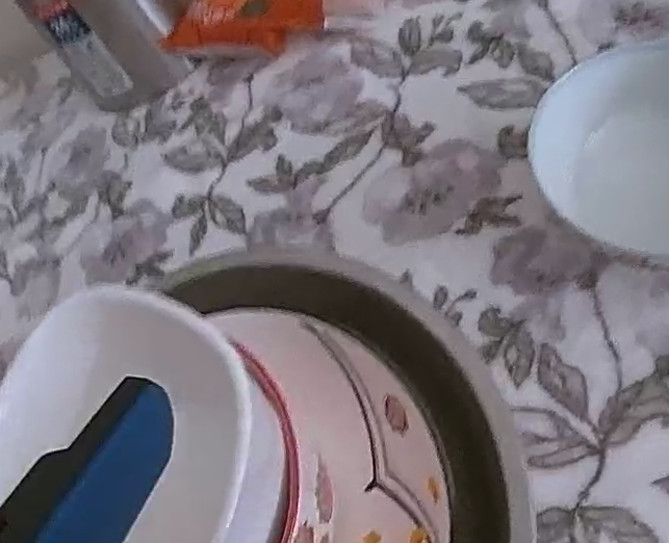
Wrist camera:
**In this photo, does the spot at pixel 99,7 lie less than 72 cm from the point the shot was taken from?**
yep

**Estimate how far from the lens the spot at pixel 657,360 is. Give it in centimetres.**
24.5 cm

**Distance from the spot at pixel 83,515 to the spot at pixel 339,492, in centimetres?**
17.0 cm

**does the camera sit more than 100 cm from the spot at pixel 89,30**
nope

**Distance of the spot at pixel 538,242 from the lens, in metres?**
0.296 m

